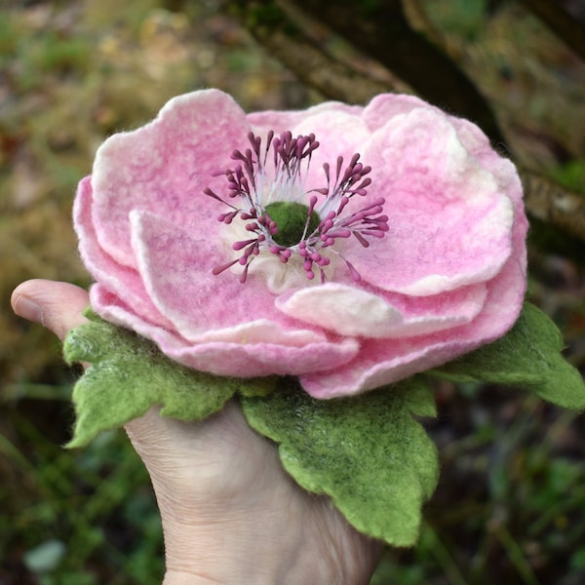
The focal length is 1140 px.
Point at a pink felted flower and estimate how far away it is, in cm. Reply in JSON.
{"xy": [304, 238], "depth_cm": 37.8}
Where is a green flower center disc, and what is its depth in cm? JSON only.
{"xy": [292, 221], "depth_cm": 38.3}
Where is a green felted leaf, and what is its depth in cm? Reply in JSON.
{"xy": [139, 381], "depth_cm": 34.9}
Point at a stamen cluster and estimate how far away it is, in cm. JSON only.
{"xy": [292, 193], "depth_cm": 39.8}
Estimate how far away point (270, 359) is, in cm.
34.4
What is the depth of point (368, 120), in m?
0.42
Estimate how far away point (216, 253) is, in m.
0.38
